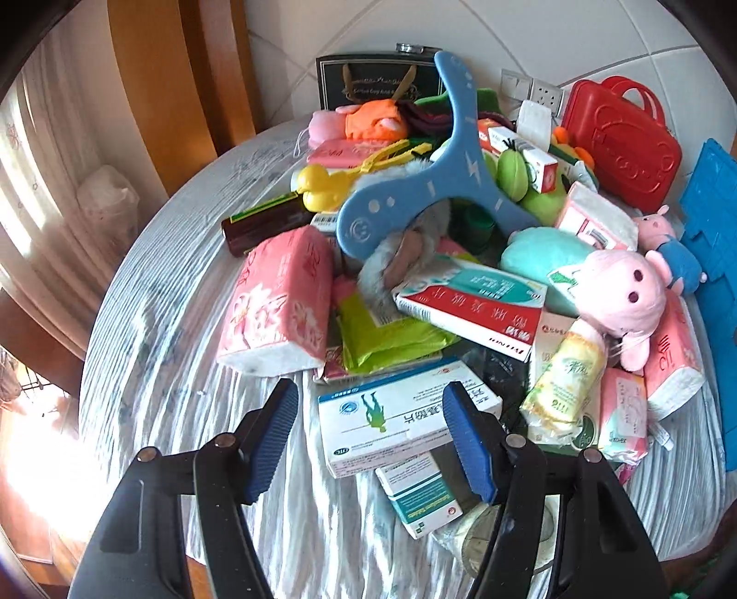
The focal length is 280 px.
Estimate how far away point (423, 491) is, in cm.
15.1
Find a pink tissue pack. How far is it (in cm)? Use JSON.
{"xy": [279, 302], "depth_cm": 18.5}
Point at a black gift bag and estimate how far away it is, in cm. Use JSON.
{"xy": [373, 83], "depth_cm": 44.4}
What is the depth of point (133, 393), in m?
0.22
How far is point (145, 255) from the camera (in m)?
0.34
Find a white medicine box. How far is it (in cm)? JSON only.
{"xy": [406, 417], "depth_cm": 17.5}
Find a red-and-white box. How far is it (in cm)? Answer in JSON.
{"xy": [475, 307], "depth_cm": 18.8}
